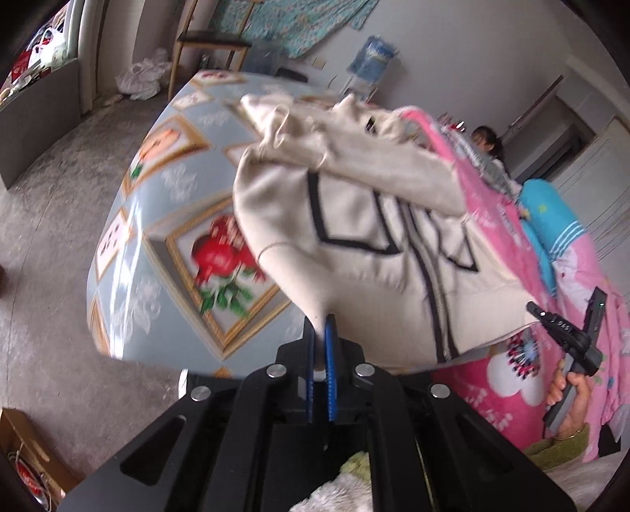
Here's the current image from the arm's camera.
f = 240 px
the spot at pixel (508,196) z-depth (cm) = 87.3
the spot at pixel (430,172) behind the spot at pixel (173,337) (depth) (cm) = 29.7
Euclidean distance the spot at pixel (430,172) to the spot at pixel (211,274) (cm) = 46.5
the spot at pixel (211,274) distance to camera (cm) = 18.0
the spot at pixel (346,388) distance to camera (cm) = 7.2
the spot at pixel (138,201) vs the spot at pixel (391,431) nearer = spot at pixel (391,431)
